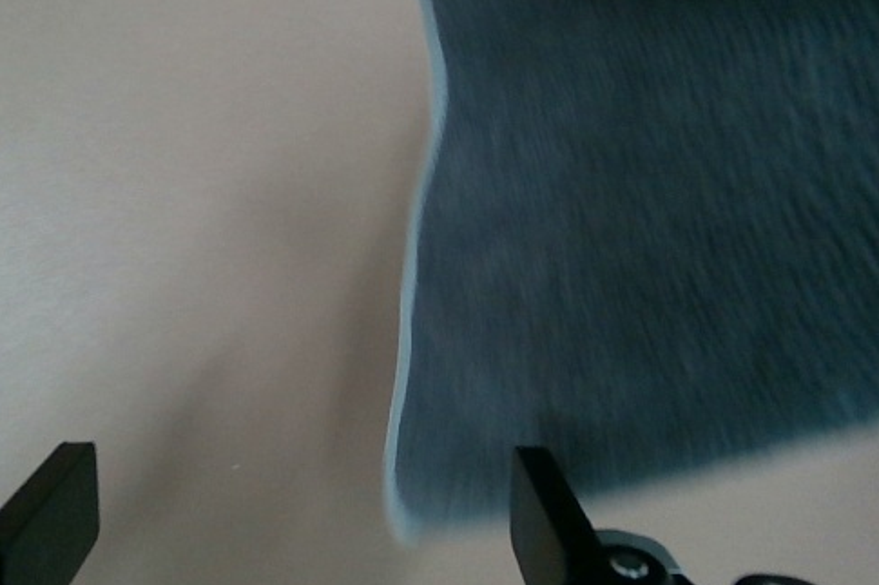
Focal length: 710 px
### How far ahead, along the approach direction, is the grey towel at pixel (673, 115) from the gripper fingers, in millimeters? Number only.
36

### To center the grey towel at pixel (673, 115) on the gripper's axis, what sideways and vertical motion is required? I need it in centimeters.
9.9 to the right, 8.2 up

